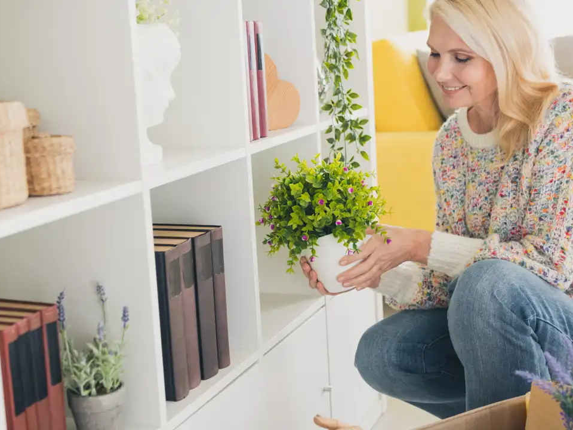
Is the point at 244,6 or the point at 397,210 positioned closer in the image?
the point at 244,6

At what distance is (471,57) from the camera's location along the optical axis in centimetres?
151

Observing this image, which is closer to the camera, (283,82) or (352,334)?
(283,82)

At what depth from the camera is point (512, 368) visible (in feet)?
4.29

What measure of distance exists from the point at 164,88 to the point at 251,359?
505mm

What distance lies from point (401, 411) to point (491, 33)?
3.72 feet

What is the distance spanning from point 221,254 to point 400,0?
3494mm

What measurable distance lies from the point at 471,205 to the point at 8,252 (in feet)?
2.93

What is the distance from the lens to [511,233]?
1497 mm

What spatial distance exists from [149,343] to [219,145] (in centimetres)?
43

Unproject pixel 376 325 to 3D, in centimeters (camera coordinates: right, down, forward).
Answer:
(19, 24, 170)

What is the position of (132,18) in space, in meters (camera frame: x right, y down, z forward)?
(-0.20, -0.26, 1.06)

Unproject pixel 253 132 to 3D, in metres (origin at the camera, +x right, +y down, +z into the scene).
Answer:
(-0.06, -0.16, 1.52)

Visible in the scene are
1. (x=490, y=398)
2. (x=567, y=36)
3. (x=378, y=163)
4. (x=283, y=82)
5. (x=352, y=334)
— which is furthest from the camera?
(x=567, y=36)

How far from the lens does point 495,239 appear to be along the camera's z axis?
1.44 metres

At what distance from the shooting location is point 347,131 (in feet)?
6.36

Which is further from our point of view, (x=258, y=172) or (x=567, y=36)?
(x=567, y=36)

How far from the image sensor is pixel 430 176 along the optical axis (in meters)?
2.82

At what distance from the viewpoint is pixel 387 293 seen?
1.69 meters

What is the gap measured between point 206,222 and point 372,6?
105 inches

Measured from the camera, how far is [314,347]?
5.71 feet

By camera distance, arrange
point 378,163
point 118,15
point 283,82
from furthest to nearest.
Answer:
point 378,163 > point 283,82 > point 118,15

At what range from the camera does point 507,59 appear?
148 centimetres
